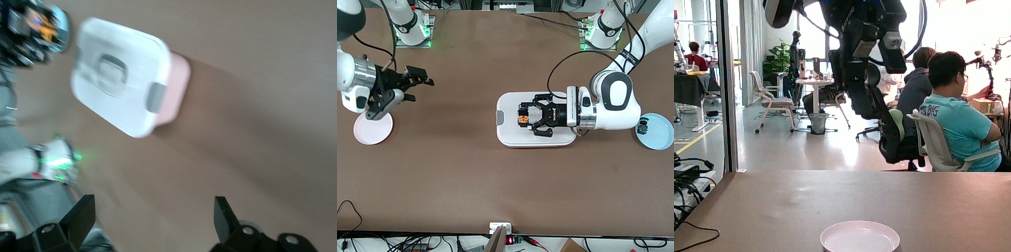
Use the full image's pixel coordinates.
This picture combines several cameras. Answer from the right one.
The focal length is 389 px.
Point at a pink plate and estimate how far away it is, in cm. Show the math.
Position in the image: (860, 241)
Endpoints: (820, 242), (899, 242)
Size in pixels = 899 − 820 = 79 px
Actual size ≈ 18.5 cm
Distance from the camera = focal length × actual size ÷ size in pixels = 389 × 18.5 ÷ 79 = 91.1 cm
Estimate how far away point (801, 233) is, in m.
0.988
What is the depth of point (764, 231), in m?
0.992
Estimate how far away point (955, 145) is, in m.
2.273
